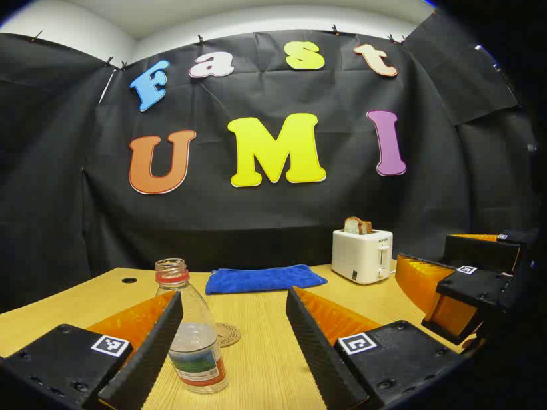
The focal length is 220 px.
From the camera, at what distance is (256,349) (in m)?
0.259

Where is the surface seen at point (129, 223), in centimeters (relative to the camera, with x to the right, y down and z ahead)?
(-51.2, 7.9, 63.5)

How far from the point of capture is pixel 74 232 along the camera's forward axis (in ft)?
1.852

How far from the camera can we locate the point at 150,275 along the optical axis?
0.578m

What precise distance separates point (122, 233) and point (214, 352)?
701mm

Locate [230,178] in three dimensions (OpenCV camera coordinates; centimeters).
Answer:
(-14.3, -10.3, 69.3)

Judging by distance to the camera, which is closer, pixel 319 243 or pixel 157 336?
pixel 157 336

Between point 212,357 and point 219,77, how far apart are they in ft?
3.282

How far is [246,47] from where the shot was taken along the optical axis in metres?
0.780

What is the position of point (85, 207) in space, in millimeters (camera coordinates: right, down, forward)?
(-747, 12, 610)

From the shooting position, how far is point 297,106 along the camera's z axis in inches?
29.42

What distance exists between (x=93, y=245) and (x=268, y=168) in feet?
2.537

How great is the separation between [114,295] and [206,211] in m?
0.418

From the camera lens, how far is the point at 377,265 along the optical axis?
49.2cm

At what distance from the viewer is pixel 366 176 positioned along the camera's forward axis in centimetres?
75.0

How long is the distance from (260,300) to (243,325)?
4.72 inches

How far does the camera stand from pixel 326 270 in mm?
639

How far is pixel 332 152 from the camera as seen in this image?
74.2 centimetres

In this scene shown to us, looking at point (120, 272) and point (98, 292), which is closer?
point (98, 292)

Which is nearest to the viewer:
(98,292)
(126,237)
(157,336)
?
(157,336)

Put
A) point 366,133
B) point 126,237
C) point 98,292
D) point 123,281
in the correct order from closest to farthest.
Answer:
point 98,292 < point 123,281 < point 126,237 < point 366,133

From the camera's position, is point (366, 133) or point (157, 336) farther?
point (366, 133)

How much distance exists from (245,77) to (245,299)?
0.925 meters
